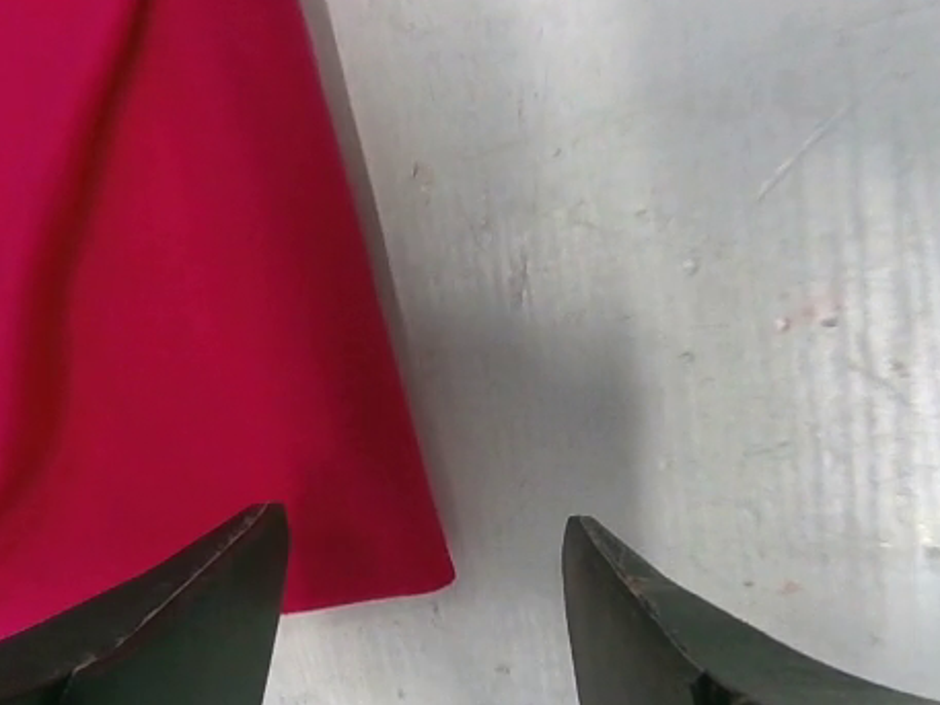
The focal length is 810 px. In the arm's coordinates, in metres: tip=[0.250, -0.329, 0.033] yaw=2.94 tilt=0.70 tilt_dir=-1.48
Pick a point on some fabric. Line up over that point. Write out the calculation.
Fabric: at (89, 325)
Going straight down, the gripper lands at: (453, 495)
Error right in the picture ≈ -0.082 m
Error up in the picture ≈ 0.034 m
Picture right, in the arm's axes = (cos(yaw), sin(yaw)) = (cos(2.94), sin(2.94)) = (-0.980, 0.200)
Picture up, in the arm's axes = (-sin(yaw), cos(yaw)) = (-0.200, -0.980)
Move = error right · picture right + error up · picture up = -0.082 · (-0.980, 0.200) + 0.034 · (-0.200, -0.980) = (0.074, -0.050) m
New position = tip + move = (0.250, -0.329) + (0.074, -0.050) = (0.324, -0.379) m
Length of the move = √(0.074² + (-0.050)²) = 0.089 m
Already lined up (within 0.02 m)? 0.089 ≥ 0.02, so no
